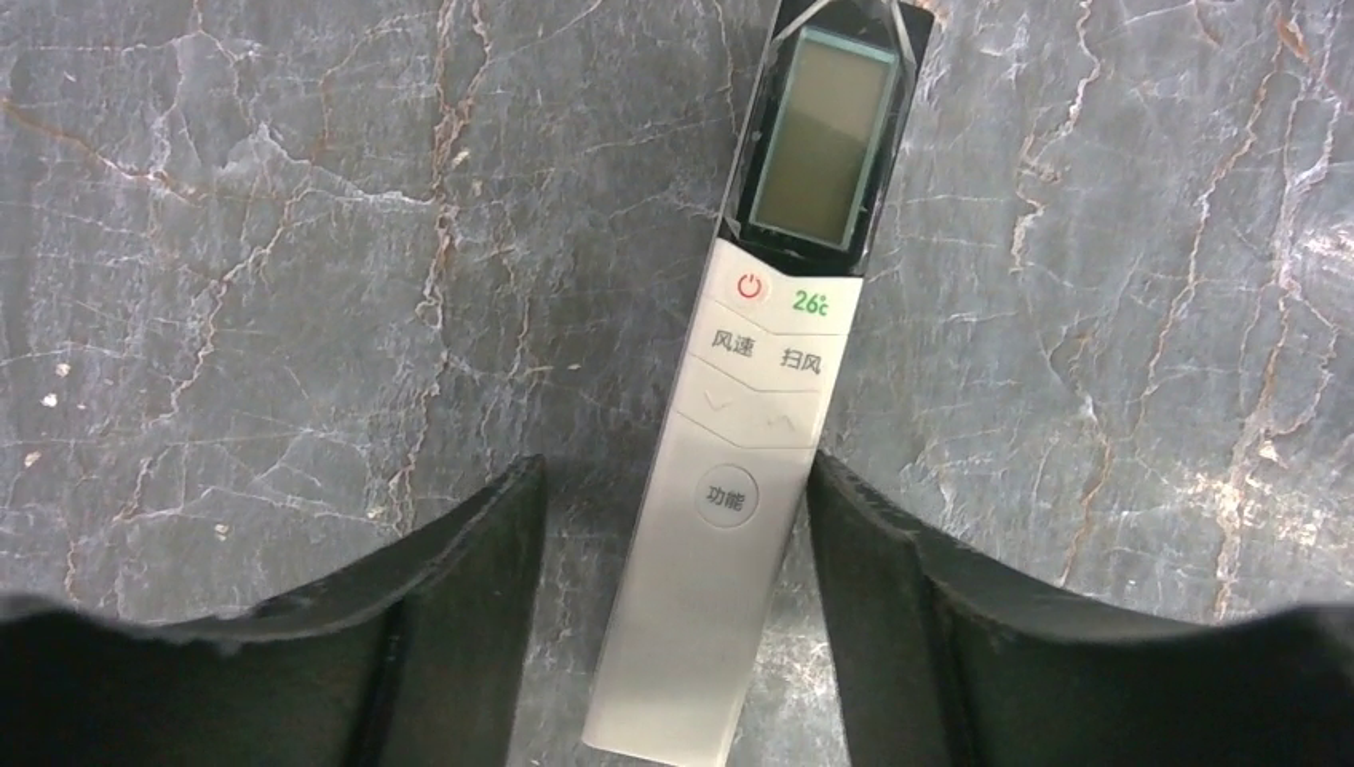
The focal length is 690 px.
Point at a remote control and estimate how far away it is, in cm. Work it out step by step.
Position in the image: (843, 51)
Endpoints: (684, 357), (828, 397)
Size in pixels = √((828 − 684)² + (397 − 357)²) = 149 px
True size ≈ 2.8 cm
Depth = focal length × true size / size in pixels = 690 × 2.8 / 149 = 13.0 cm
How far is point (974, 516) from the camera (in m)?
0.158
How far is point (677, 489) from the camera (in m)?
0.128
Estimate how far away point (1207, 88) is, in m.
0.154
